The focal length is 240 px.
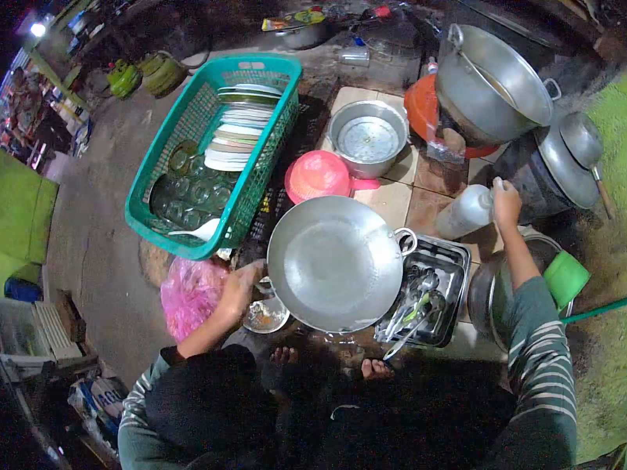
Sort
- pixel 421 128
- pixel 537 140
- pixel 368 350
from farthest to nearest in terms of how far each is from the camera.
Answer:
1. pixel 368 350
2. pixel 421 128
3. pixel 537 140

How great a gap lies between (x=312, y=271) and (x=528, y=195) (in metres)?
0.640

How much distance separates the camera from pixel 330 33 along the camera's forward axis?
2.819 feet

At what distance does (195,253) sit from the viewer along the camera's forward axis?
50.2 centimetres

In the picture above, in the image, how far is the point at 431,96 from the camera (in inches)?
22.25

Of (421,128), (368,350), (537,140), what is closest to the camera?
(537,140)

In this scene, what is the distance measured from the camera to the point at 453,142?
45.7 centimetres

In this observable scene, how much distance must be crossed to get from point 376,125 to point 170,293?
844 mm

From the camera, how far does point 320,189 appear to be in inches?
26.20

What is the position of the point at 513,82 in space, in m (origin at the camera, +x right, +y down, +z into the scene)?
(0.515, -0.412, 0.372)

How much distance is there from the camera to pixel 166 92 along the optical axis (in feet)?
3.200

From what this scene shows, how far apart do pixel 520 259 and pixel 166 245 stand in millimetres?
749

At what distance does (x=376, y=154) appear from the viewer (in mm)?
690

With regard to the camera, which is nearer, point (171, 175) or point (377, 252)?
point (377, 252)

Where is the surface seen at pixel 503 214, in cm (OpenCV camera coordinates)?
(36.0, -3.7, 35.4)

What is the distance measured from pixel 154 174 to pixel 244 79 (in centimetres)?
44.5

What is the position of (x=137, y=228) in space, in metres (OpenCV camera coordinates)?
(-0.492, -0.014, 0.537)

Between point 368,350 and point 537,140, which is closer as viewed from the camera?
point 537,140

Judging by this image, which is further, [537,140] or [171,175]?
[171,175]

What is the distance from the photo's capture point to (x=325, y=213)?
21.46 inches

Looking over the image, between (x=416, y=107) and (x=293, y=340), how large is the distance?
0.787m

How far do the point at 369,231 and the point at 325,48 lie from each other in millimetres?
906

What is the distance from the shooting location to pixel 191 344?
0.318m
